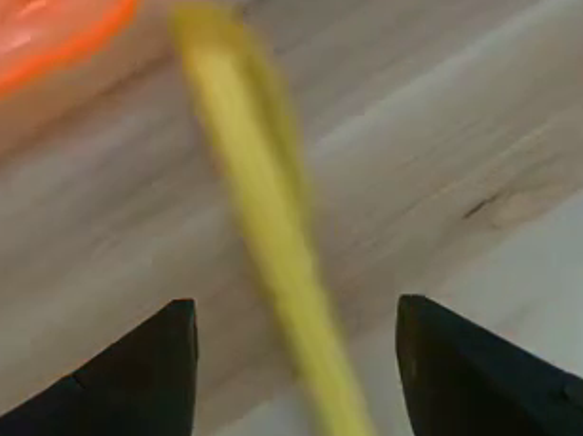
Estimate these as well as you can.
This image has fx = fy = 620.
What depth does the camera see the yellow pen at (x=272, y=234) at (centimeters)? A rough figure will do. Tell me briefly. About 13 cm.
What depth does the camera see the spot at pixel (x=56, y=400) at (centimeters)? A rough figure will do. Tell me briefly. About 7 cm.
What depth does the camera see the spot at pixel (x=337, y=289) at (centimeters)? A rough figure will do. Tell me briefly. About 14 cm.
What depth does the camera see the spot at pixel (x=183, y=234) at (centimeters)? A rough figure will do. Tell me briefly. About 13 cm.
What depth does the camera see the spot at pixel (x=63, y=294) at (centimeters)? A rough figure will do. Tell me briefly. About 13 cm.
What depth does the camera see the spot at pixel (x=471, y=65) at (centimeters)? A rough figure will do. Tell me briefly. About 15 cm.
Say which is more distant from the camera: the spot at pixel (x=8, y=222) or the spot at pixel (x=517, y=211). Tell me briefly. The spot at pixel (x=517, y=211) is more distant.
